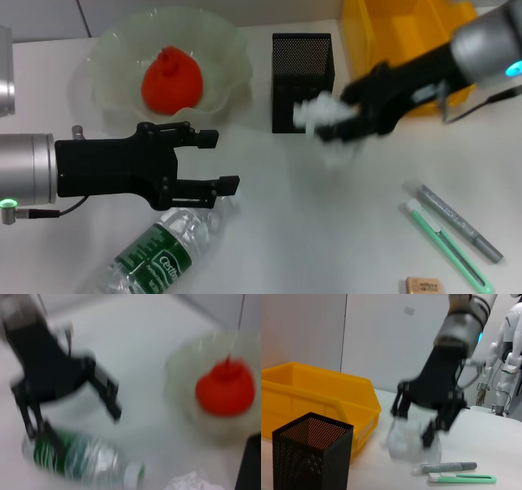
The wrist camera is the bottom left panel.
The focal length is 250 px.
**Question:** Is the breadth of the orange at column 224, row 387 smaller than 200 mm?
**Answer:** Yes

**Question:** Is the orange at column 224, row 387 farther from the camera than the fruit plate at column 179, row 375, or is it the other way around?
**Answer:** The fruit plate

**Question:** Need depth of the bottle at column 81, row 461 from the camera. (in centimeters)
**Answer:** 32.4 cm

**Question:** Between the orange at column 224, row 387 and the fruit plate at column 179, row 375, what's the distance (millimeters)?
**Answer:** 86 mm

